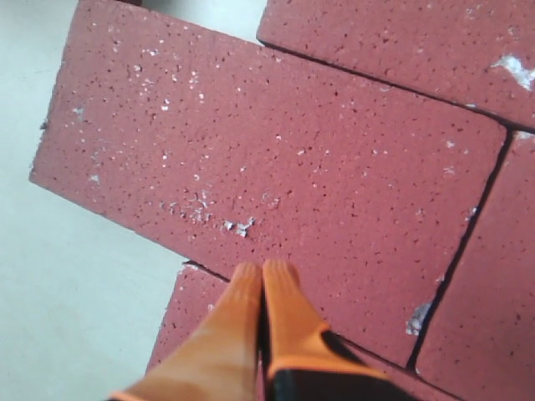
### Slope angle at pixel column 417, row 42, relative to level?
1 deg

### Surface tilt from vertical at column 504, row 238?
89 deg

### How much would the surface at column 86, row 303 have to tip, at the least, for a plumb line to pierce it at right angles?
0 deg

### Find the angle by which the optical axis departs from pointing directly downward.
19 deg

